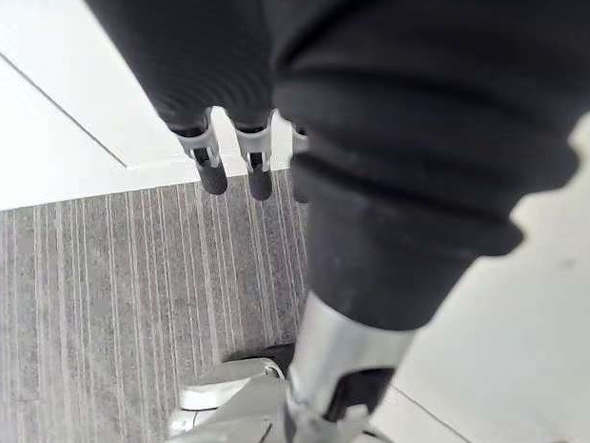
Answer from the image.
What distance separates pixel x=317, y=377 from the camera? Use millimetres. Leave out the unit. 62
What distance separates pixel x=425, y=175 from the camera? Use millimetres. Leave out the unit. 49
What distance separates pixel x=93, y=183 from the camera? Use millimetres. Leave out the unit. 599
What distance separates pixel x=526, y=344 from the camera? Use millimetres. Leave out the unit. 143
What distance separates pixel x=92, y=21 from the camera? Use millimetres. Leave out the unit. 283
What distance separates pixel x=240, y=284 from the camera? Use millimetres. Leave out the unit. 602
